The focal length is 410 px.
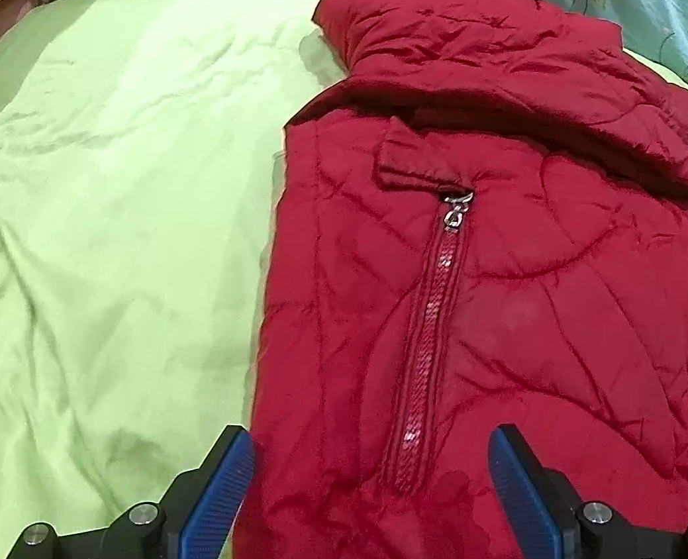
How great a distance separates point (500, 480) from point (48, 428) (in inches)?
7.22

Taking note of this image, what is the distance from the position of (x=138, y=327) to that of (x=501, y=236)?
7.17 inches

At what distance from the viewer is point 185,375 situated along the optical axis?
16.3cm

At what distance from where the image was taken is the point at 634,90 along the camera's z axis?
9.76 inches

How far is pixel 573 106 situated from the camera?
22.4 centimetres

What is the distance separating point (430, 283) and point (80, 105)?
0.318 metres

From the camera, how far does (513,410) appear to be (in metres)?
0.149

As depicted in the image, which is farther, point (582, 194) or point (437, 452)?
point (582, 194)

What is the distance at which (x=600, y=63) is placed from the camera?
243 mm

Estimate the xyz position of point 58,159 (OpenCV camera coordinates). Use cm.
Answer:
(-20.9, -9.4, 23.8)

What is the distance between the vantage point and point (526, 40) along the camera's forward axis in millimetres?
244

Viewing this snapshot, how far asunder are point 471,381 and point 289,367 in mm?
74

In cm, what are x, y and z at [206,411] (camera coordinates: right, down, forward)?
(-5.7, 5.2, 15.4)

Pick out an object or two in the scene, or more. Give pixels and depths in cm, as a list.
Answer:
- big red puffy jacket (522,302): 17.6 cm

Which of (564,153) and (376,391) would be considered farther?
(564,153)

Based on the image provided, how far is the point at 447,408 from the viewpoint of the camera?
14.8 cm

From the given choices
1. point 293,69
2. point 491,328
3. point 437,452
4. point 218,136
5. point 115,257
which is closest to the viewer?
point 437,452

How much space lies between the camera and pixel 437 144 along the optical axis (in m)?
0.231
